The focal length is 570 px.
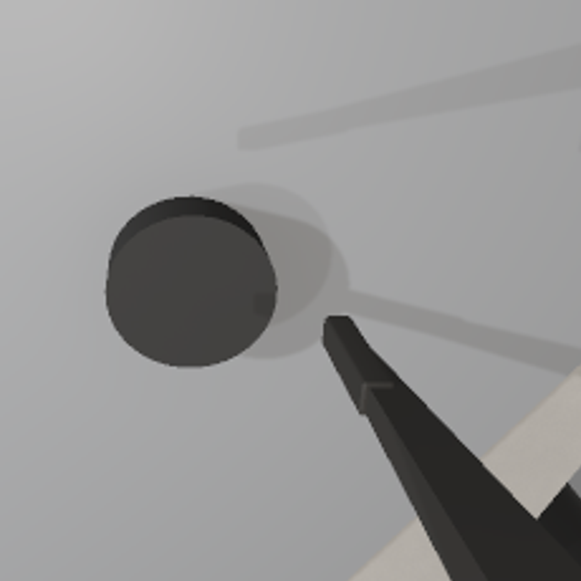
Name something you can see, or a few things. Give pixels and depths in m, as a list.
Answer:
- cap (190, 284): 0.189 m

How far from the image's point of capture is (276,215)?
202 mm

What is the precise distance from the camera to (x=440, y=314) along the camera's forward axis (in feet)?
0.779

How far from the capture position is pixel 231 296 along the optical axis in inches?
7.66

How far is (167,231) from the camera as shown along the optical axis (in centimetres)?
17.7

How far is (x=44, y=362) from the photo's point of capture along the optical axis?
211 millimetres
